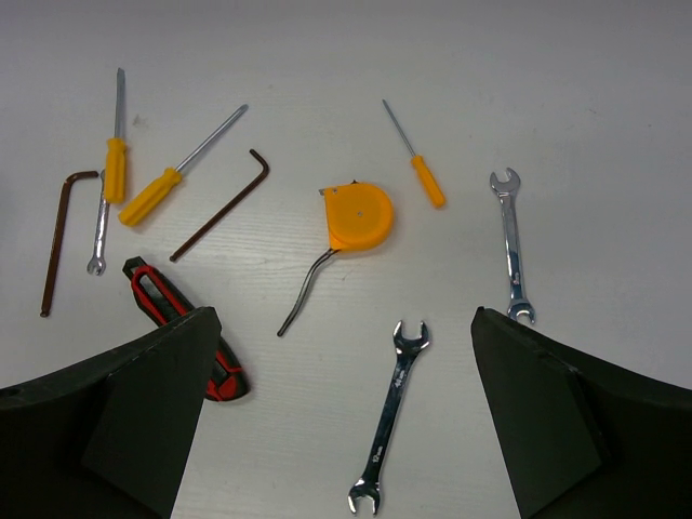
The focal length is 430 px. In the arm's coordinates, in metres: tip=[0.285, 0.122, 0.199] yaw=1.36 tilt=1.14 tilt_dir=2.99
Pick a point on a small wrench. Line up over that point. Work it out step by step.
Small wrench: at (366, 487)
Spot straight below the gripper: (377, 353)
Gap right in the image: about -0.010 m
Gap up in the image: about -0.097 m
Image right, in the arm's axes = (cos(yaw), sin(yaw)) = (cos(1.36), sin(1.36)) = (0.209, 0.978)
Image up, in the arm's axes = (-sin(yaw), cos(yaw)) = (-0.978, 0.209)
Move = gap right * image right + gap up * image up = -0.010 * (0.209, 0.978) + (-0.097) * (-0.978, 0.209) = (0.093, -0.030) m
Target = tip + move = (0.285, 0.122) + (0.093, -0.030) = (0.378, 0.092) m
Length of the move = sqrt(0.093^2 + (-0.030)^2) = 0.098 m
Lined up before moving (within 0.02 m)? 0.098 >= 0.02, so no
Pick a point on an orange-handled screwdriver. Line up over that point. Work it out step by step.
Orange-handled screwdriver: at (159, 188)
Spot straight below the gripper: (377, 353)
Gap right in the image: about -0.197 m
Gap up in the image: about 0.149 m
Image right, in the arm's axes = (cos(yaw), sin(yaw)) = (cos(1.36), sin(1.36)) = (0.209, 0.978)
Image up, in the arm's axes = (-sin(yaw), cos(yaw)) = (-0.978, 0.209)
Move = gap right * image right + gap up * image up = -0.197 * (0.209, 0.978) + 0.149 * (-0.978, 0.209) = (-0.187, -0.162) m
Target = tip + move = (0.285, 0.122) + (-0.187, -0.162) = (0.098, -0.040) m
Length of the move = sqrt((-0.187)^2 + (-0.162)^2) = 0.247 m
Lined up before moving (within 0.02 m)? 0.247 >= 0.02, so no
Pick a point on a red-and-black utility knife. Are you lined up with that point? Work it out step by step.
Red-and-black utility knife: at (159, 300)
Spot straight below the gripper: (377, 353)
Gap right in the image: about -0.181 m
Gap up in the image: about 0.044 m
Image right, in the arm's axes = (cos(yaw), sin(yaw)) = (cos(1.36), sin(1.36)) = (0.209, 0.978)
Image up, in the arm's axes = (-sin(yaw), cos(yaw)) = (-0.978, 0.209)
Move = gap right * image right + gap up * image up = -0.181 * (0.209, 0.978) + 0.044 * (-0.978, 0.209) = (-0.081, -0.168) m
Target = tip + move = (0.285, 0.122) + (-0.081, -0.168) = (0.204, -0.046) m
Length of the move = sqrt((-0.081)^2 + (-0.168)^2) = 0.187 m
Lined up (within 0.02 m)? 0.187 >= 0.02, so no
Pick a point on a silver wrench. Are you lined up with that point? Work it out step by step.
Silver wrench: at (97, 264)
Spot straight below the gripper: (377, 353)
Gap right in the image: about -0.257 m
Gap up in the image: about 0.082 m
Image right, in the arm's axes = (cos(yaw), sin(yaw)) = (cos(1.36), sin(1.36)) = (0.209, 0.978)
Image up, in the arm's axes = (-sin(yaw), cos(yaw)) = (-0.978, 0.209)
Move = gap right * image right + gap up * image up = -0.257 * (0.209, 0.978) + 0.082 * (-0.978, 0.209) = (-0.134, -0.234) m
Target = tip + move = (0.285, 0.122) + (-0.134, -0.234) = (0.151, -0.112) m
Length of the move = sqrt((-0.134)^2 + (-0.234)^2) = 0.270 m
Lined up (within 0.02 m)? 0.270 >= 0.02, so no
